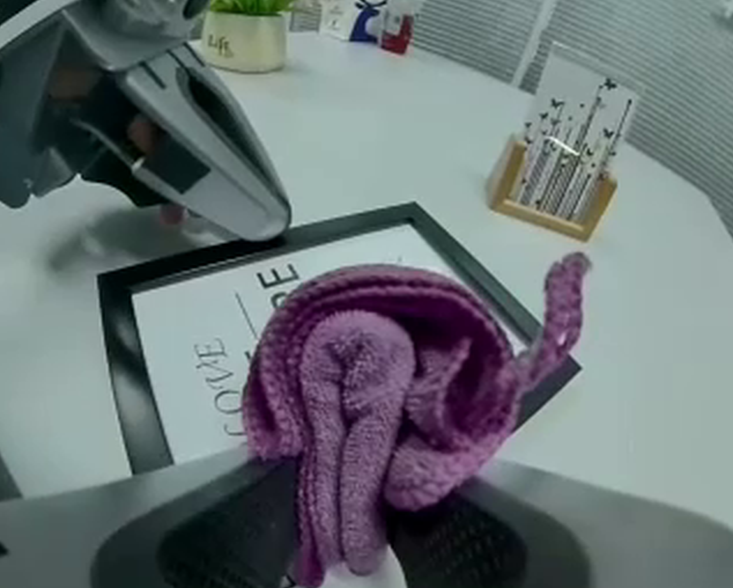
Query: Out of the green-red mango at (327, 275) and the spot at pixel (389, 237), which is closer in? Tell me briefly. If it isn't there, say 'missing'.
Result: missing
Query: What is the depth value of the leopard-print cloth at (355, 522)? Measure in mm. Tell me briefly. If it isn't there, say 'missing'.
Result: missing
